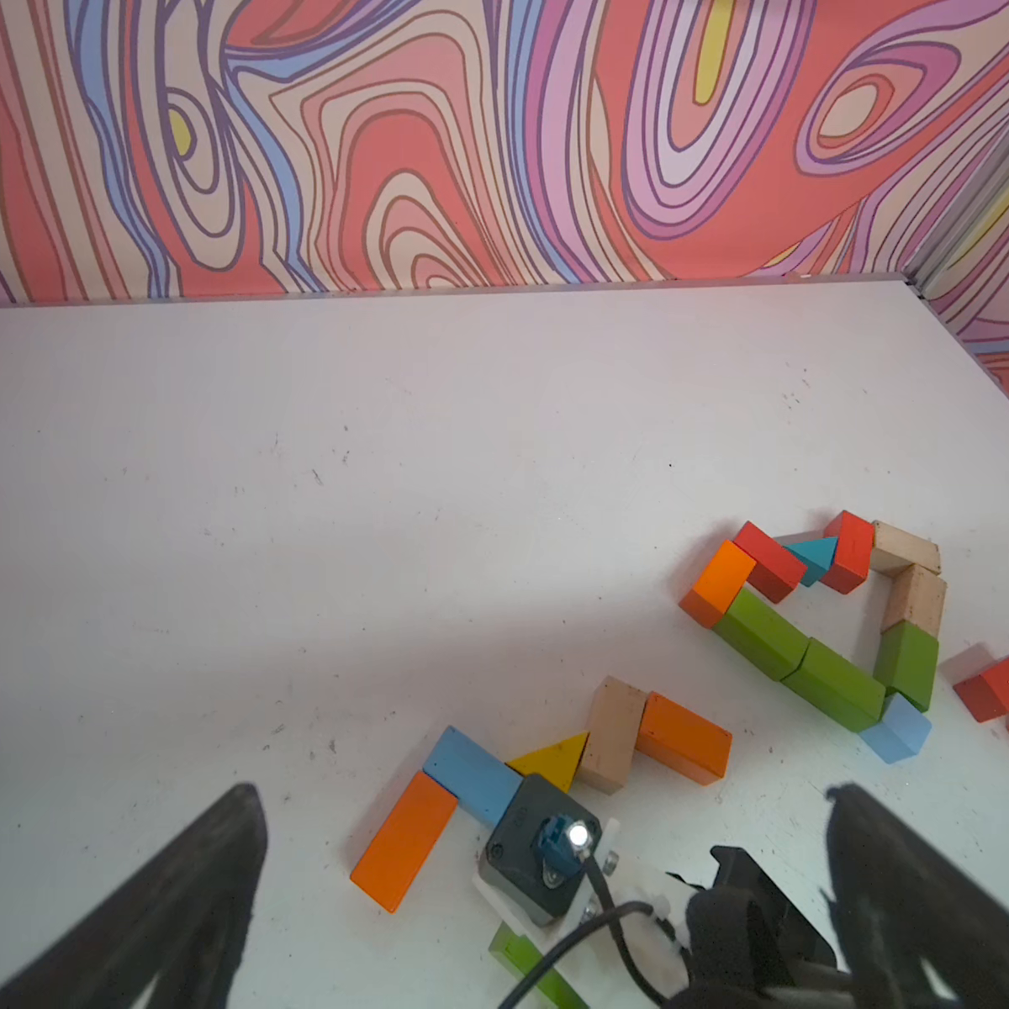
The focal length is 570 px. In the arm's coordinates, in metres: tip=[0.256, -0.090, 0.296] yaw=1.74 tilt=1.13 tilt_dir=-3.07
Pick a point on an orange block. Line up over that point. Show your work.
Orange block: pixel (408, 835)
Going straight down, the gripper lands at: (435, 914)
Gap right in the picture ≈ -0.021 m
Gap up in the picture ≈ 0.033 m
Picture right, in the arm's axes = (cos(yaw), sin(yaw)) = (cos(1.74), sin(1.74)) = (-0.168, 0.986)
Picture up, in the arm's axes = (-sin(yaw), cos(yaw)) = (-0.986, -0.168)
Move = gap right × picture right + gap up × picture up = -0.021 × (-0.168, 0.986) + 0.033 × (-0.986, -0.168) = (-0.029, -0.026) m
New position = tip + move = (0.256, -0.090) + (-0.029, -0.026) = (0.227, -0.116) m
Length of the move = √((-0.029)² + (-0.026)²) = 0.039 m
Already lined up (within 0.02 m)? 0.039 ≥ 0.02, so no
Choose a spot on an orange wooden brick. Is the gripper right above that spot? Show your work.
Orange wooden brick: pixel (710, 597)
Going straight down, the gripper lands at: (435, 914)
Gap right in the picture ≈ 0.186 m
Gap up in the picture ≈ 0.187 m
Picture right, in the arm's axes = (cos(yaw), sin(yaw)) = (cos(1.74), sin(1.74)) = (-0.168, 0.986)
Picture up, in the arm's axes = (-sin(yaw), cos(yaw)) = (-0.986, -0.168)
Move = gap right × picture right + gap up × picture up = 0.186 × (-0.168, 0.986) + 0.187 × (-0.986, -0.168) = (-0.216, 0.152) m
New position = tip + move = (0.256, -0.090) + (-0.216, 0.152) = (0.040, 0.062) m
Length of the move = √((-0.216)² + 0.152²) = 0.264 m
Lined up (within 0.02 m)? 0.264 ≥ 0.02, so no
